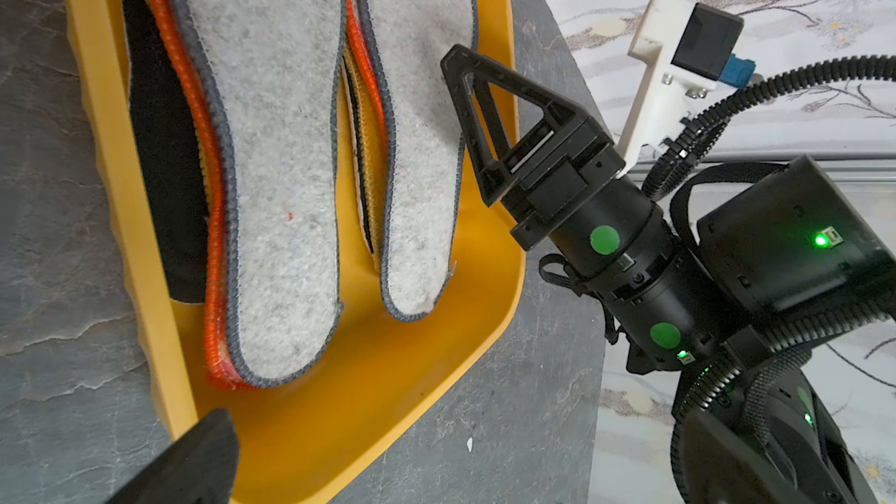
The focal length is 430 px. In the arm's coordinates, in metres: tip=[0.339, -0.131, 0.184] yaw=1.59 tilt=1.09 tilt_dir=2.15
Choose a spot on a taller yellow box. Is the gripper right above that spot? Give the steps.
Taller yellow box: pixel (317, 426)
Going straight down, the gripper lands at: (128, 321)
Gap right in the image: about 0.065 m
Gap up in the image: about -0.058 m
Image right, in the arm's axes = (cos(yaw), sin(yaw)) = (cos(1.59), sin(1.59)) = (-0.019, 1.000)
Image up, in the arm's axes = (-sin(yaw), cos(yaw)) = (-1.000, -0.019)
Move = gap right * image right + gap up * image up = 0.065 * (-0.019, 1.000) + (-0.058) * (-1.000, -0.019) = (0.057, 0.066) m
New position = tip + move = (0.339, -0.131) + (0.057, 0.066) = (0.396, -0.065) m
Distance to move = sqrt(0.057^2 + 0.066^2) = 0.087 m
Lined up (within 0.02 m)? 0.087 >= 0.02, so no
